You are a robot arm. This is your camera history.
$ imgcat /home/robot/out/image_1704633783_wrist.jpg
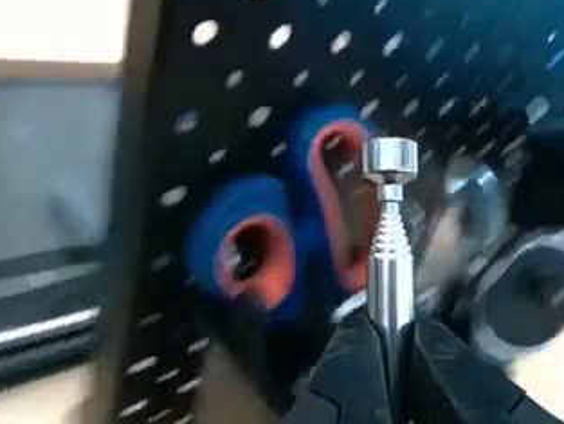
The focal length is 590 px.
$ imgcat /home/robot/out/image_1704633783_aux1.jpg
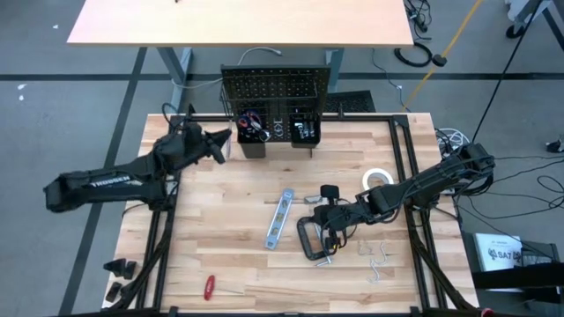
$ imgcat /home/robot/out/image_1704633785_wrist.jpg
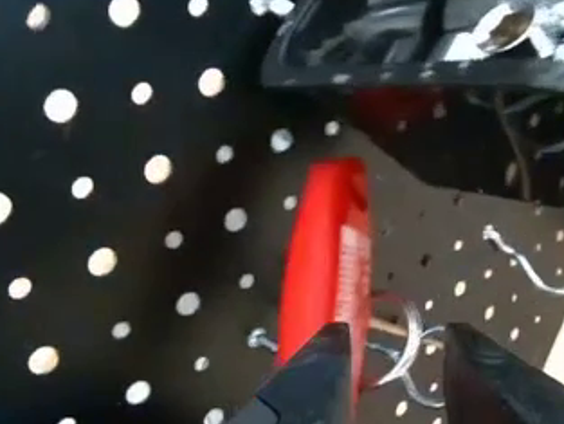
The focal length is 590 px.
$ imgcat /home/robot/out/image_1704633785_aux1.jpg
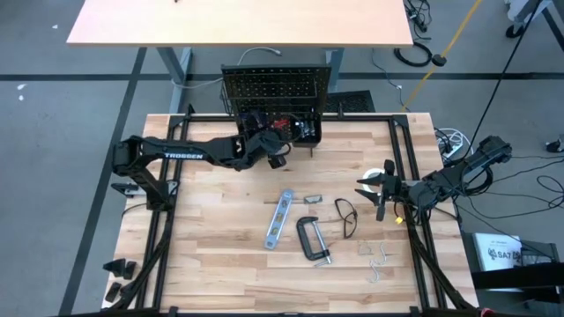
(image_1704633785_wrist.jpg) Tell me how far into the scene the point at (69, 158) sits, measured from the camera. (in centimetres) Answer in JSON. {"value_cm": 13.5}
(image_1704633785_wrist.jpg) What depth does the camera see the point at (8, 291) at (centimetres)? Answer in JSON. {"value_cm": 13.2}
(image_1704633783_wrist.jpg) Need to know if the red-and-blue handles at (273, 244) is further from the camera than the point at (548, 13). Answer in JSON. {"value": false}
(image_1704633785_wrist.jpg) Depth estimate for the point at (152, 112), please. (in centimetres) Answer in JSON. {"value_cm": 14.4}
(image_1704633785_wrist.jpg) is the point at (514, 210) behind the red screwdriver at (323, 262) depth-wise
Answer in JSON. {"value": true}
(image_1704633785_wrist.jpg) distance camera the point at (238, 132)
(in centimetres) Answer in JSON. {"value_cm": 15.7}
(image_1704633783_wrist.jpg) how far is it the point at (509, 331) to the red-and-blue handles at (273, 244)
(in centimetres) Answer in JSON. {"value_cm": 8.9}
